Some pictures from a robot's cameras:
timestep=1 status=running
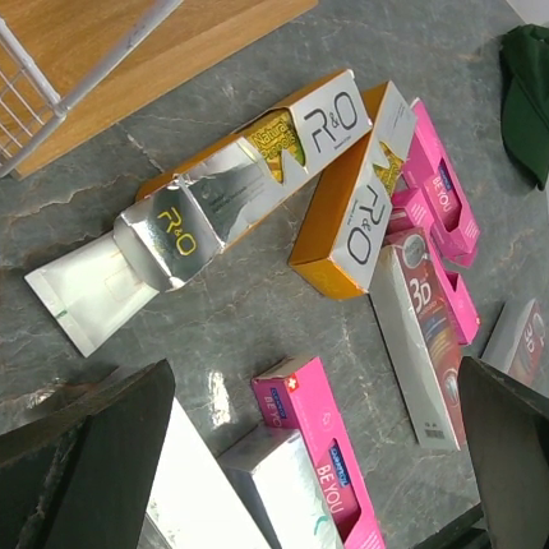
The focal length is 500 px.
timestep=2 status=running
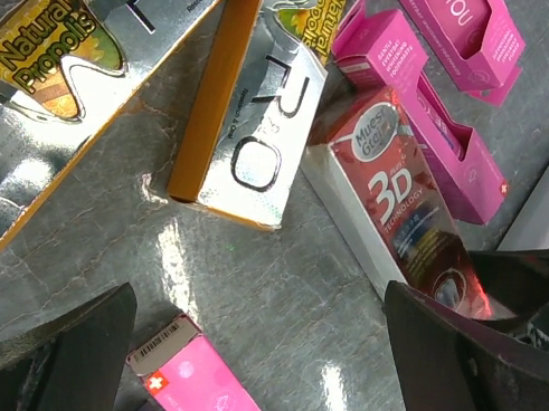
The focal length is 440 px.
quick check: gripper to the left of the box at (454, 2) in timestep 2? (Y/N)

Y

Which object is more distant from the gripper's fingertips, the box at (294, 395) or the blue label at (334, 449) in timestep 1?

the blue label

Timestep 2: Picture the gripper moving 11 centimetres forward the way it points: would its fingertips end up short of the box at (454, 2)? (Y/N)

Y

